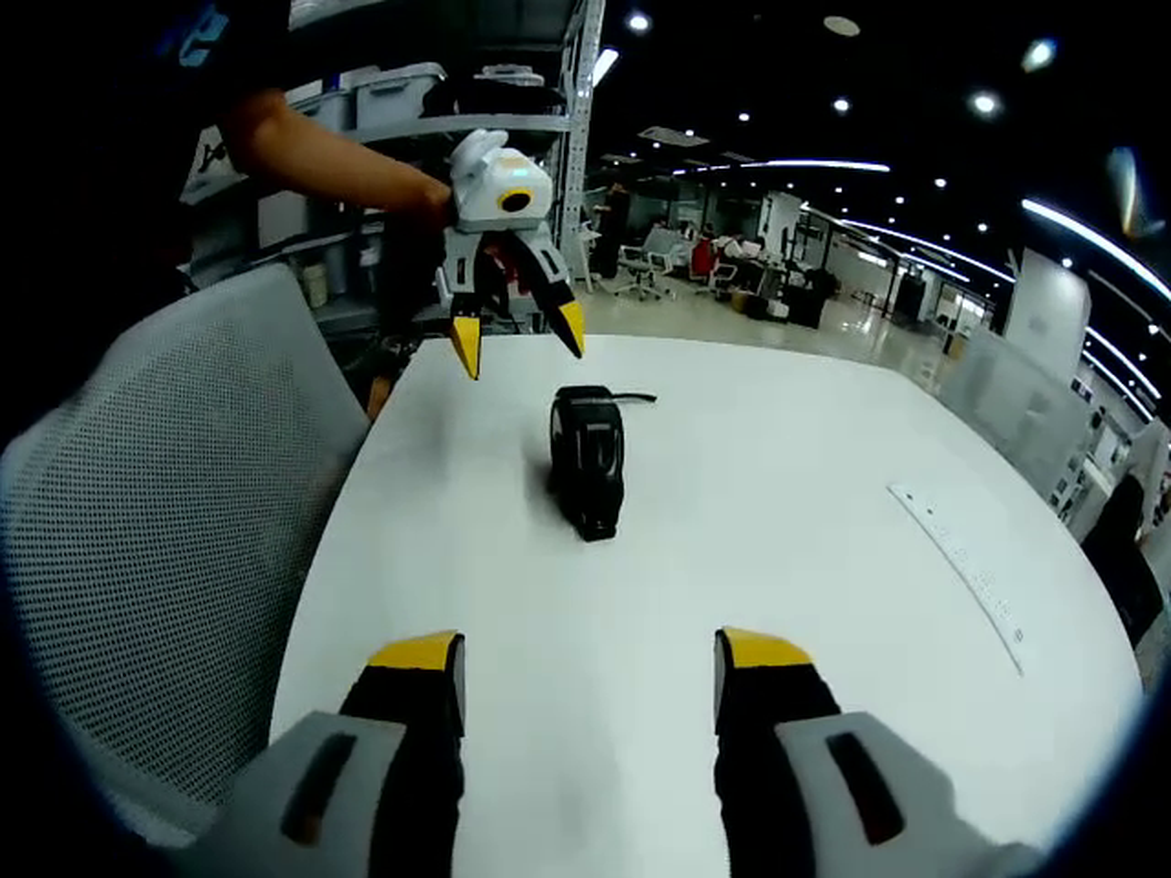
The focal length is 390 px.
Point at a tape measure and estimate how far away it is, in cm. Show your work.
Position in the image: (590, 456)
Edges: (569, 516), (608, 388)
Span in pixels = sqrt((608 - 569)^2 + (516 - 388)^2) = 134 px
Real span: about 9.8 cm
Depth = focal length * real span / span in pixels = 390 * 9.8 / 134 = 28.5 cm
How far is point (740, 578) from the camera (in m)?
0.25
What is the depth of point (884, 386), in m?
0.67
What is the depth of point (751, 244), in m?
4.56
